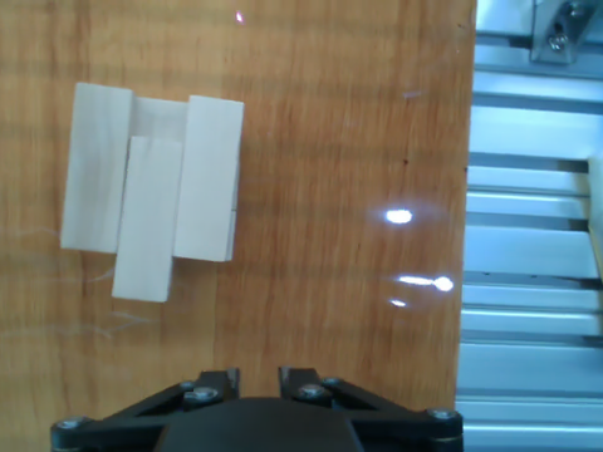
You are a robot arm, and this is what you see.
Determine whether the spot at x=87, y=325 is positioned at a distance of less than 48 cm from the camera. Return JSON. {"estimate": true}
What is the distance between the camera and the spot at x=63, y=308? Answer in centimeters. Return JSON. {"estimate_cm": 34.9}
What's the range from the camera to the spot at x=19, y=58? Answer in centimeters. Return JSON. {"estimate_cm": 33.5}
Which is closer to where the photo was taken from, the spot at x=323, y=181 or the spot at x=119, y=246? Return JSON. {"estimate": "spot at x=119, y=246"}
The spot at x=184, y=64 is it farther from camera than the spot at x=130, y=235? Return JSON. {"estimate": true}
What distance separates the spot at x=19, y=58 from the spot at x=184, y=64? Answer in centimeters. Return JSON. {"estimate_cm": 9.9}
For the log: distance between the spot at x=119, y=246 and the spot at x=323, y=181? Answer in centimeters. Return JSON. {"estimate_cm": 15.4}
